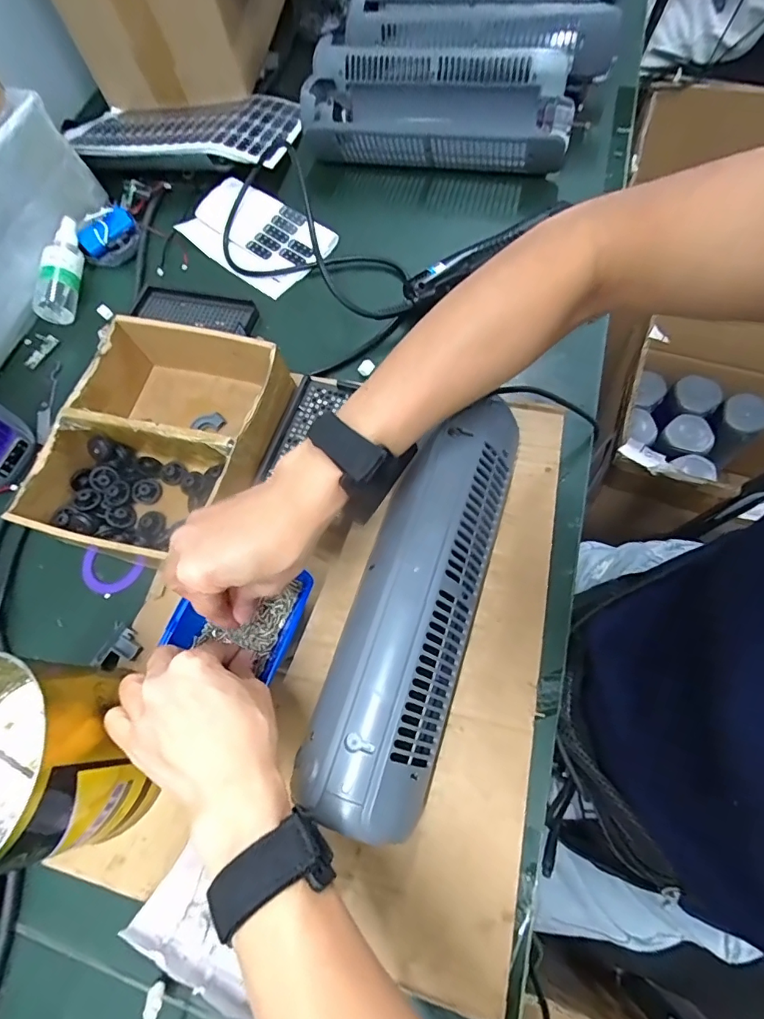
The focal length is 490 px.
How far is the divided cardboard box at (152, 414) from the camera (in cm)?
43.5
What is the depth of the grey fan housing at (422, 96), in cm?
57.4
